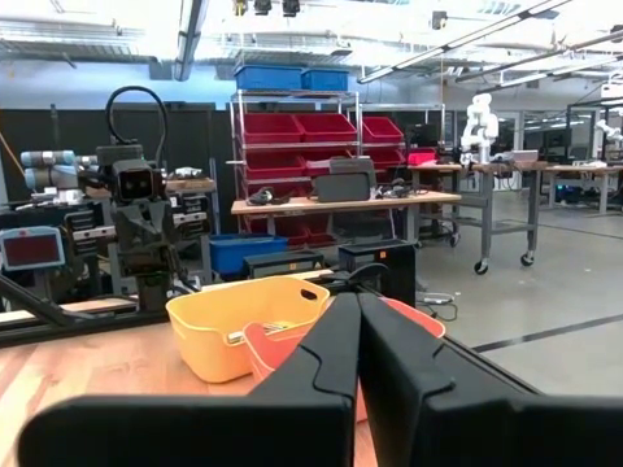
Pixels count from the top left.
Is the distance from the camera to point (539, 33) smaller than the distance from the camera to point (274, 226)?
no
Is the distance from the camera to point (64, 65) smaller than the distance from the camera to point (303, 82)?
no
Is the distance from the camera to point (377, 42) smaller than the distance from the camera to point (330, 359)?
no
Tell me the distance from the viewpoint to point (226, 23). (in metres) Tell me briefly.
Point (226, 23) sits 4.53 m from the camera.
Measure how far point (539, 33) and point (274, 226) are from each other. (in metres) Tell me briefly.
As the crow flies, point (539, 33) to point (274, 226) is 4.14 m.
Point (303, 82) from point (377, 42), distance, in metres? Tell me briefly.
From point (303, 82) to point (377, 42) it is 1.77 m.
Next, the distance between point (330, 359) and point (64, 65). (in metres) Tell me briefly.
A straight line from point (330, 359) to point (64, 65) would be 5.68 m long.
